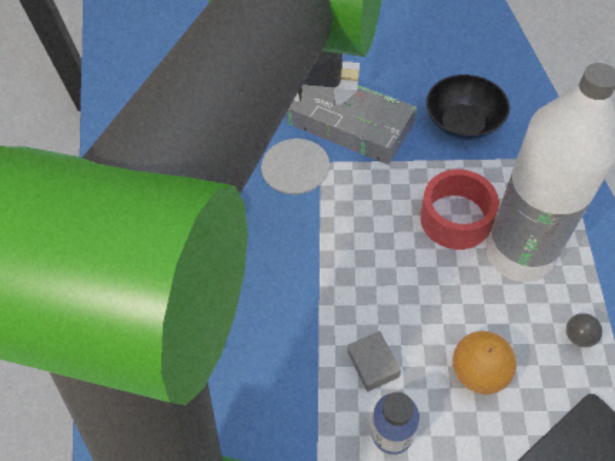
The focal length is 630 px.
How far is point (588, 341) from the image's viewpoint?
2.317 feet

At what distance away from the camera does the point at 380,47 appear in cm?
101.7

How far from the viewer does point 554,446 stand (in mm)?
670

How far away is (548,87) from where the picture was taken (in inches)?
37.44

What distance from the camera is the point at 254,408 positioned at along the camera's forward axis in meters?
0.719

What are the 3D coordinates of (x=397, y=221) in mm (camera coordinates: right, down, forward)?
(121, -12, 839)

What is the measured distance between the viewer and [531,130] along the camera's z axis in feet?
1.996

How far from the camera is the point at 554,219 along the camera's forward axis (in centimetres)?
65.8

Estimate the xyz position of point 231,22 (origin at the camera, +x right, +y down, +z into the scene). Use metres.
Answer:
(-0.043, -0.119, 0.355)

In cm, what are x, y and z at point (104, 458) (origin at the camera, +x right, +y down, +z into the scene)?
(-11.3, 12.7, 35.7)

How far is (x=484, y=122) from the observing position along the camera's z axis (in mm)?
917

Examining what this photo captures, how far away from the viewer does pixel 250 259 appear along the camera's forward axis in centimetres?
82.2
